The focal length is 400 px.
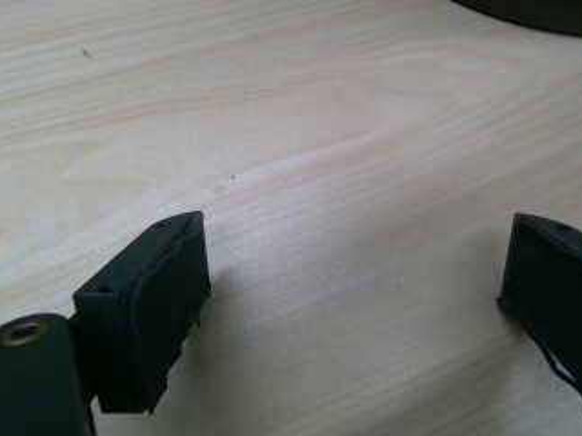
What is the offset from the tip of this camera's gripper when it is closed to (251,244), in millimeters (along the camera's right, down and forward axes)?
(-30, 0, 1)

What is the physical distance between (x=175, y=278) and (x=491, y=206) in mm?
90

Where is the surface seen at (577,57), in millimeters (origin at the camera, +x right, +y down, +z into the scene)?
(107, -60, 137)

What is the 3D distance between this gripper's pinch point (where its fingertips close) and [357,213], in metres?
0.009

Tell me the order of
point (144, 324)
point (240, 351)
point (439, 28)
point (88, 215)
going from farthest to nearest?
point (439, 28), point (88, 215), point (240, 351), point (144, 324)

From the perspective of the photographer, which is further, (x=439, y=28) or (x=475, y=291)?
(x=439, y=28)

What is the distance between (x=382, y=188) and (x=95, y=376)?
87 mm

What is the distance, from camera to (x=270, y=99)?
138 mm

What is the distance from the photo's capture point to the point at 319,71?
142 millimetres

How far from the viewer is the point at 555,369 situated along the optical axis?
0.295 ft

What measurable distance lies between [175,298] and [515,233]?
0.072 metres

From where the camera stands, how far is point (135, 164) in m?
0.129

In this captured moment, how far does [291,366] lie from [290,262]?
27mm

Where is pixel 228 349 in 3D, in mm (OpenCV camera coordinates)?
(-16, 33, 101)

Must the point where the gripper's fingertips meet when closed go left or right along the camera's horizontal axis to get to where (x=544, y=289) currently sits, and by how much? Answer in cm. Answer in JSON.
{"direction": "right", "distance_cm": 3.2}

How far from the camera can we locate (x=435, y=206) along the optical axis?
0.373 ft

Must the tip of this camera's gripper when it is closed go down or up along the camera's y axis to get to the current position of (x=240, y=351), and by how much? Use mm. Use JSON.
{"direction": "down", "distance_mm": 26}

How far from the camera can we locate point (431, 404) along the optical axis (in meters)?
0.090

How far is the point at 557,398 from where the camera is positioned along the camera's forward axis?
0.088m

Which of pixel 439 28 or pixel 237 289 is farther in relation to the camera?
pixel 439 28

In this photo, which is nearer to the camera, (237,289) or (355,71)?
(237,289)

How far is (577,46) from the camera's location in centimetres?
14.0

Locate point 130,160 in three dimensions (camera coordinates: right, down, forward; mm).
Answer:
(-51, -18, 130)

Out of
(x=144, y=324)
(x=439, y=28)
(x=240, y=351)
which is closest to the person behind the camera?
(x=144, y=324)

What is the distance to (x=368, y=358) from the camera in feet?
0.317

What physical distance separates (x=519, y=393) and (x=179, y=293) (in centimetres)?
8.2

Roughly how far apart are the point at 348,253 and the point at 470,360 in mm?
41
